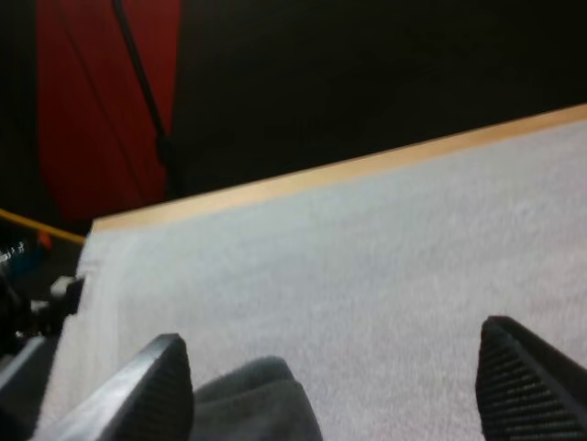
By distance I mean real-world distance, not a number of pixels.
Input: Based on this photo, what's the distance between the point at (x=205, y=177) and the point at (x=546, y=247)? A rough figure will do.
Output: From the point at (x=205, y=177) to the point at (x=546, y=247) it is 818 millimeters.
Input: What's the camera's distance to the point at (x=311, y=141)? A rough figure will do.
Output: The picture puts the point at (x=311, y=141) at a depth of 1137 millimeters.
Input: How far away does the point at (x=546, y=247) sit from the point where this was shot? A rough figure will do.
Output: The point at (x=546, y=247) appears at a camera distance of 470 millimeters.
